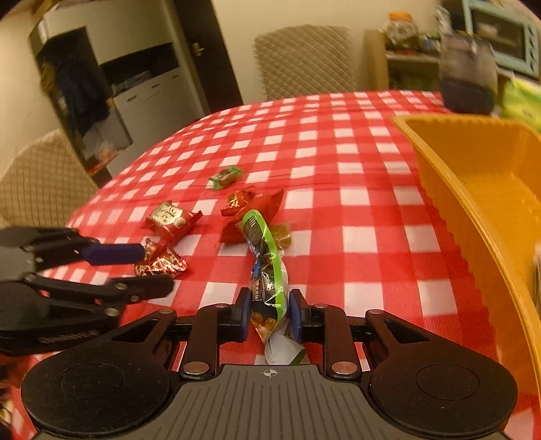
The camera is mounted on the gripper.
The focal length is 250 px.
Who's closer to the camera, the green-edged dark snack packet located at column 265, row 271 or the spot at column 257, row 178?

the green-edged dark snack packet located at column 265, row 271

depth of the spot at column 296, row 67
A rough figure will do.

The camera is 93 cm from the spot at column 296, row 67.

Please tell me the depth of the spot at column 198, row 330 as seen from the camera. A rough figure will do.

Approximately 8 cm.

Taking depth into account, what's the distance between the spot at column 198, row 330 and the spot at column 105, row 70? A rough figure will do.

I'd say 254 cm.

